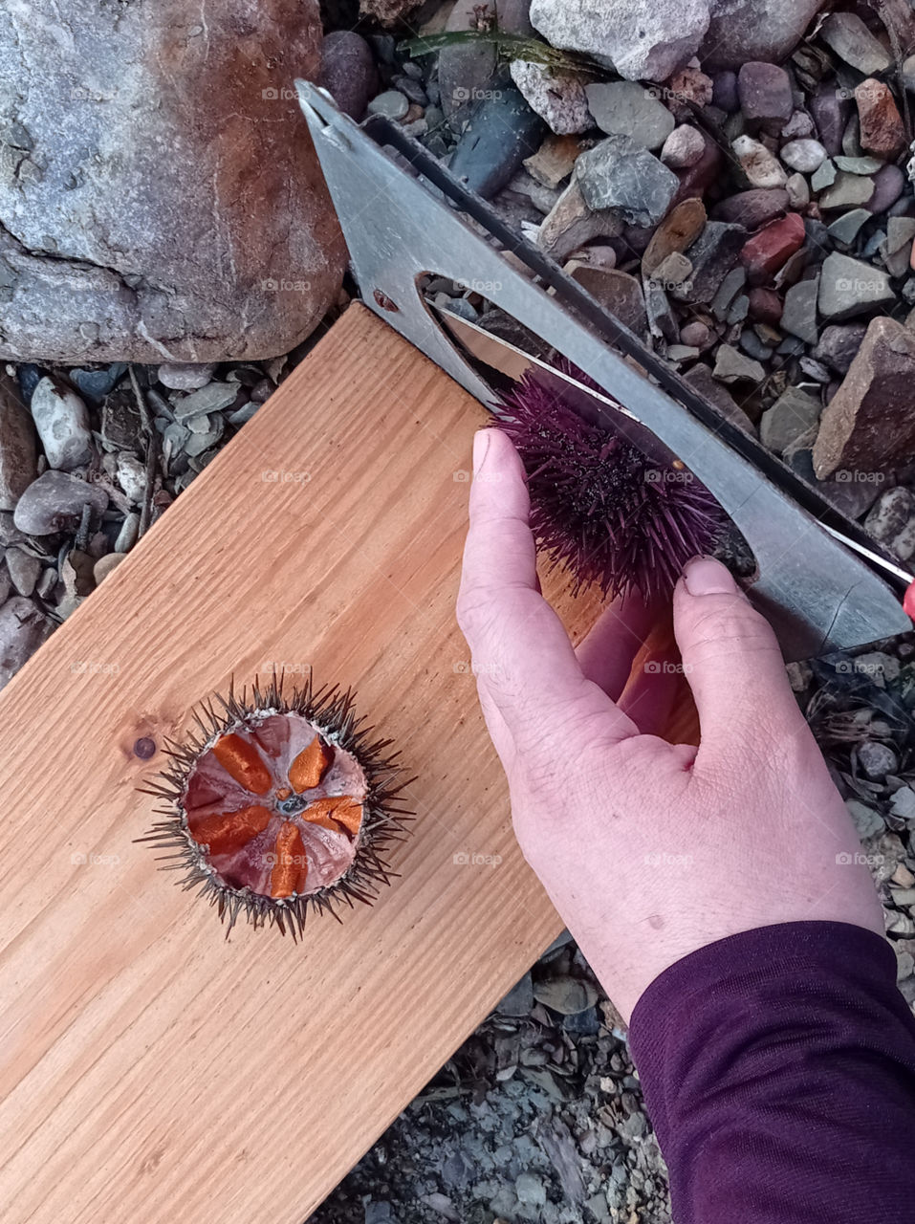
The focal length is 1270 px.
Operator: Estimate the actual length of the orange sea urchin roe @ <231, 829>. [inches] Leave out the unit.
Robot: 1.0
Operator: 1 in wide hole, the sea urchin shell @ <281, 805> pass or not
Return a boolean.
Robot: False
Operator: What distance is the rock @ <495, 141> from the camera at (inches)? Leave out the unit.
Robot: 18.7
